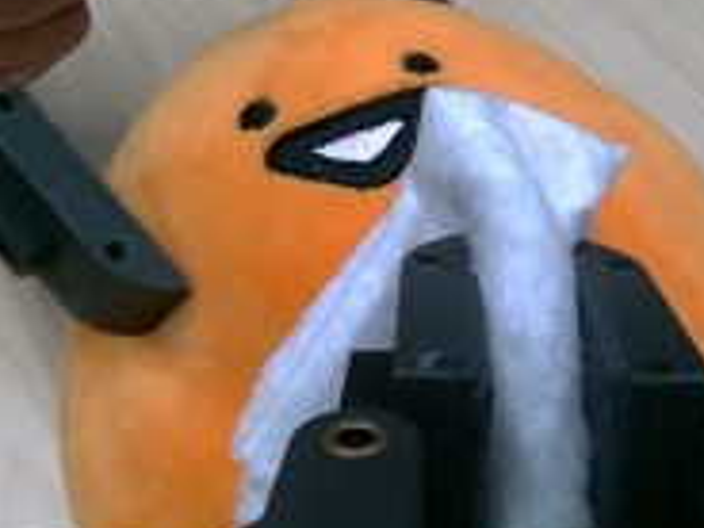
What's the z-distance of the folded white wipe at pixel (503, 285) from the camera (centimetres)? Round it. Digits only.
9
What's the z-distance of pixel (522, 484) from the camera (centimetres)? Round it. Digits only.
8
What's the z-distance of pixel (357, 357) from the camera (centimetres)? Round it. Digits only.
9
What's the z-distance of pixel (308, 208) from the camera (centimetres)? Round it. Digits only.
12
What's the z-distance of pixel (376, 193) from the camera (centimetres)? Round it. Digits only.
12
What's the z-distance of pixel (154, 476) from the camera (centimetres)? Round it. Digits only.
11
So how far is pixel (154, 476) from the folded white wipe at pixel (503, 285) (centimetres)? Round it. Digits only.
5
